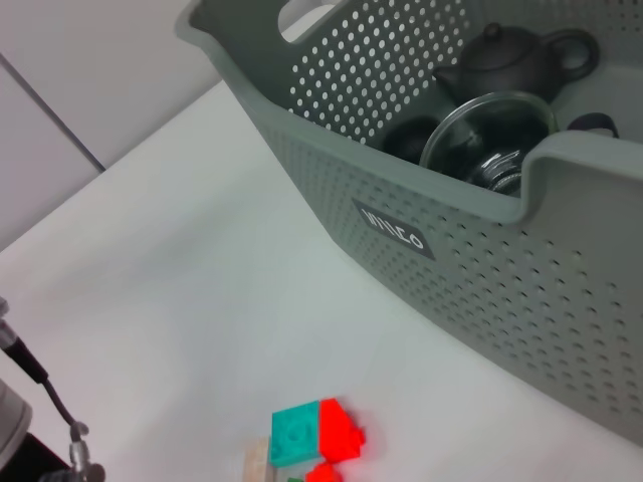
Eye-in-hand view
Quick one: point 603,351 or point 502,408, which is farther out from the camera?
Point 502,408
What distance separates point 38,162 from the camera?
Roughly 71.2 centimetres
What is the true 3D distance from point 207,318 to point 377,299?
Roughly 14.3 centimetres
